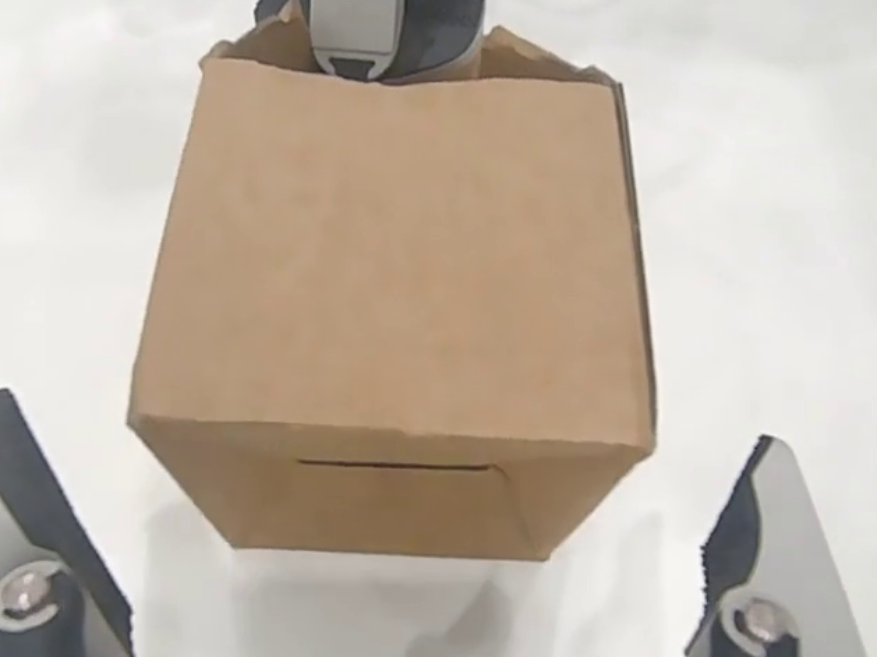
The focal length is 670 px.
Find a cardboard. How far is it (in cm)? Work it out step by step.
Position in the image: (395, 341)
Endpoints: (156, 270), (644, 293)
Span in pixels = √((644 - 156)² + (293 - 270)²) = 489 px
Actual span ≈ 7.7 cm
Depth = focal length × actual span / span in pixels = 670 × 7.7 / 489 = 10.6 cm
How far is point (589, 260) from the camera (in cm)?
10.5
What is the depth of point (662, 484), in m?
0.179
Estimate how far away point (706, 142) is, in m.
0.237
